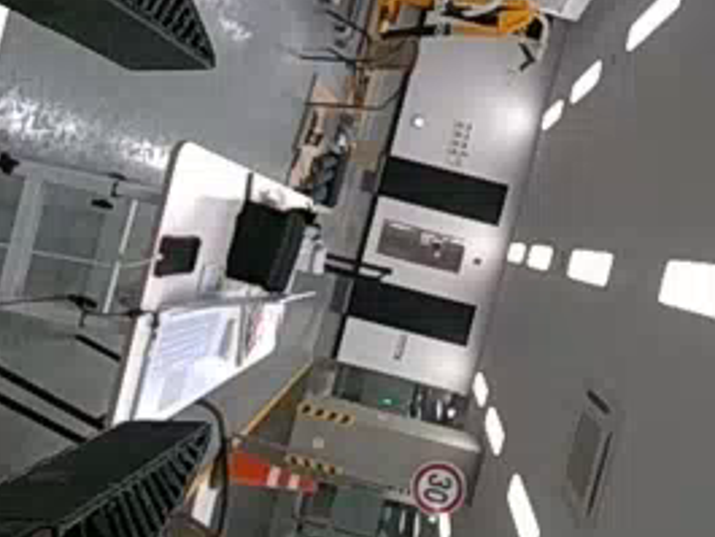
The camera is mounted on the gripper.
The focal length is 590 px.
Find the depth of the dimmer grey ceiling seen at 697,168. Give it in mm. Close to 3368 millimeters.
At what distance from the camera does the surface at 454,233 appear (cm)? It's 900.0 centimeters away.
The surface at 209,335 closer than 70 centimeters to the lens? no
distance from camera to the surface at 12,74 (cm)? Around 165.1 centimeters.
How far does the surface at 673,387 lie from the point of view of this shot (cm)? Estimated at 304.3 centimeters.
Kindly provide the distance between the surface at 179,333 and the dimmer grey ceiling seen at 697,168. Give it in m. Somewhere around 3.318 meters.
